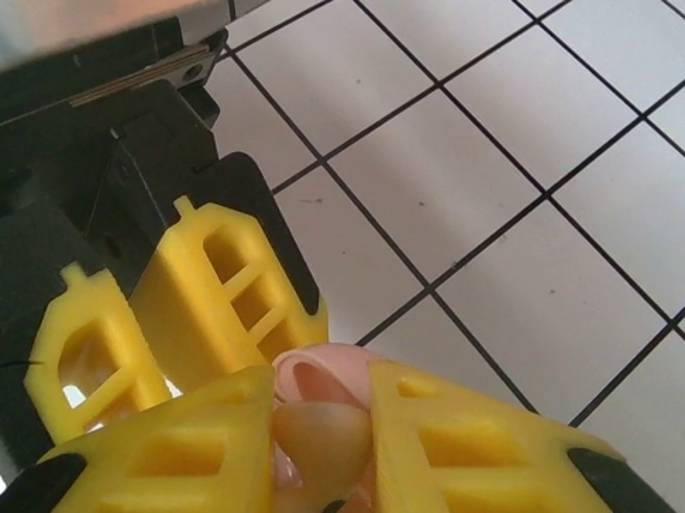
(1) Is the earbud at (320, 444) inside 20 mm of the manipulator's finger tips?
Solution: yes
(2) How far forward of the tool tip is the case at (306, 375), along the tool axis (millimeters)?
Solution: 9
